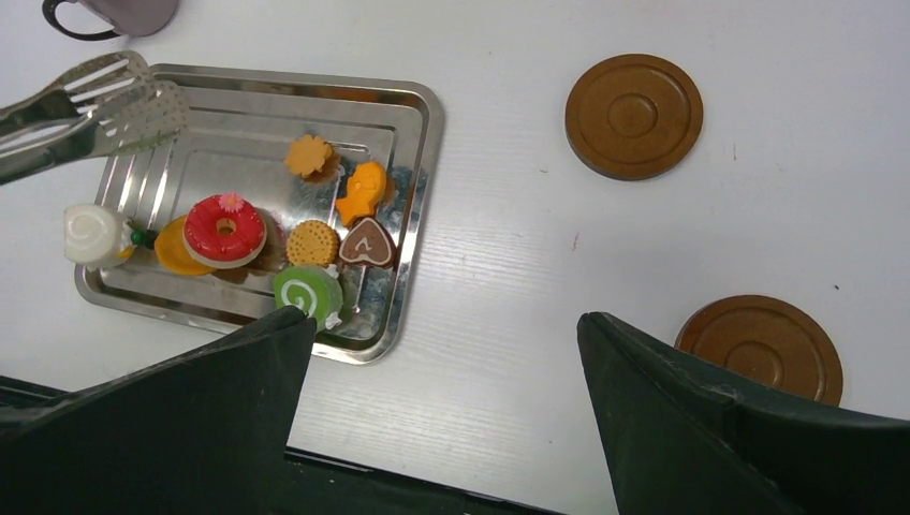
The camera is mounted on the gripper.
1. Operator question: is the steel tray at (257, 109) on the right of the gripper? Reply YES or NO.
NO
2. From the jaws, how far left or right is the red donut at (225, 225) in m? Use signs: + is left.
0.203
3. What is the projected distance from the fingertips to the red donut at (225, 225) along the approach direction in m?
0.207
